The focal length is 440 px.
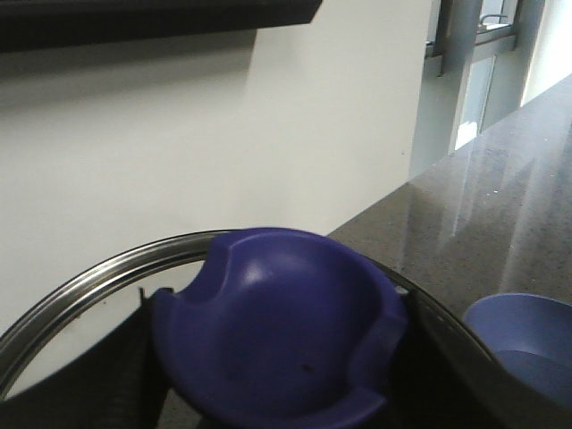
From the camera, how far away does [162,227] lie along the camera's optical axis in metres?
0.40

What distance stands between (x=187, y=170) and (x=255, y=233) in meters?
0.29

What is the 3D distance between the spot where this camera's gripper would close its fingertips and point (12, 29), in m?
0.20

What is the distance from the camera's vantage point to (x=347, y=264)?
118 mm

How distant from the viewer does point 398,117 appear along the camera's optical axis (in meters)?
0.70

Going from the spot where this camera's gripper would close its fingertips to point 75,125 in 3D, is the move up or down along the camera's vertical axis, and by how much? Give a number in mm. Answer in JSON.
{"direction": "up", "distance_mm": 83}

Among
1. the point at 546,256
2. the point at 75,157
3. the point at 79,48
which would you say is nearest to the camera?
the point at 79,48

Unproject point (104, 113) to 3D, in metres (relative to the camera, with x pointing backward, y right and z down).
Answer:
(-0.326, -0.134, -0.061)

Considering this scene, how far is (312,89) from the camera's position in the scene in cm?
50.7

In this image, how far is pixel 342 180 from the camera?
0.62 m

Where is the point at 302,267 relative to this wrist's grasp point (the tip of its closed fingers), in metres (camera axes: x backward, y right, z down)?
(-0.003, 0.005, -0.014)

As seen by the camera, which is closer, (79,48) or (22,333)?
(22,333)

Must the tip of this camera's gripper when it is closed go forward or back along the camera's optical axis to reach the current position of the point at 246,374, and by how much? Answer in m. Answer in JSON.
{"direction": "back", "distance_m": 0.020}

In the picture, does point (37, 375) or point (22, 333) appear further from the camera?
point (37, 375)

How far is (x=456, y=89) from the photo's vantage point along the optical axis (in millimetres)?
1578

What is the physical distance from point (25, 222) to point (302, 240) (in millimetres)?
261

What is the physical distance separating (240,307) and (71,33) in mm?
199

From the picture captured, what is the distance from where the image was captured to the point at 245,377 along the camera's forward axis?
9.6 cm

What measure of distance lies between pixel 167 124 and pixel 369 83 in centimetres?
32.4

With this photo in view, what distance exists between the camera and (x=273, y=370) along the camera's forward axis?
98 mm

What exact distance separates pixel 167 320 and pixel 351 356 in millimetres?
41

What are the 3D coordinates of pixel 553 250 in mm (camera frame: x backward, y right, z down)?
(-613, 368, 74)

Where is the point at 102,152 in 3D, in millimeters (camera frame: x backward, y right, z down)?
(-334, -139, -33)

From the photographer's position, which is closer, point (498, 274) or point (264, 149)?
point (264, 149)

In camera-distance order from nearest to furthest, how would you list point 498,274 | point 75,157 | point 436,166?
point 75,157 < point 498,274 < point 436,166

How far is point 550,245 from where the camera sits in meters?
0.62

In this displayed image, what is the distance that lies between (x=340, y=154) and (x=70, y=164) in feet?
1.19
